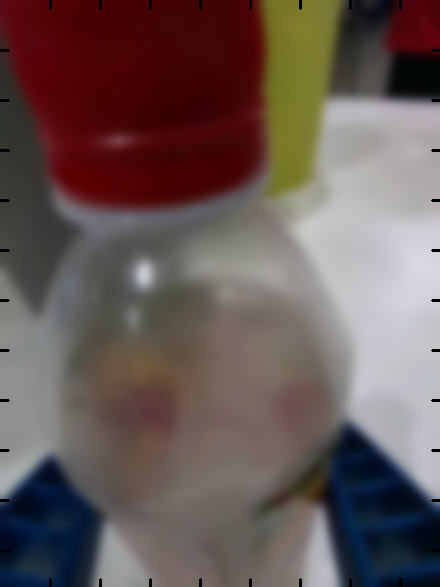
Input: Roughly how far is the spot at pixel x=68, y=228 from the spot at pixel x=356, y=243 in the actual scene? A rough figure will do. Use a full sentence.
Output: The real-world distance between the spot at pixel x=68, y=228 and the spot at pixel x=356, y=243 is approximately 0.27 m.
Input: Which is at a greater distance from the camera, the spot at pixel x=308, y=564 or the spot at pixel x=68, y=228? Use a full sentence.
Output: Depth comparison of the spot at pixel x=308, y=564 and the spot at pixel x=68, y=228: the farther is the spot at pixel x=68, y=228.
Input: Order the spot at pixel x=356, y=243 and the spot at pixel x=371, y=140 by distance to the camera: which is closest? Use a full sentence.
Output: From the camera's viewpoint, the closer of the spot at pixel x=356, y=243 and the spot at pixel x=371, y=140 is the spot at pixel x=356, y=243.
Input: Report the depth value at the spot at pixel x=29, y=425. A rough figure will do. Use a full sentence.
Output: The estimated depth of the spot at pixel x=29, y=425 from the camera is 0.24 m.
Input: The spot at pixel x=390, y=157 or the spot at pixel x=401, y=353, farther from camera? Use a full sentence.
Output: From the camera's viewpoint, the farther of the spot at pixel x=390, y=157 and the spot at pixel x=401, y=353 is the spot at pixel x=390, y=157.
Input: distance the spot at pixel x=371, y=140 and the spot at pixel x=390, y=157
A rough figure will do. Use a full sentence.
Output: A string stretched from the spot at pixel x=371, y=140 to the spot at pixel x=390, y=157 would measure 0.08 m.
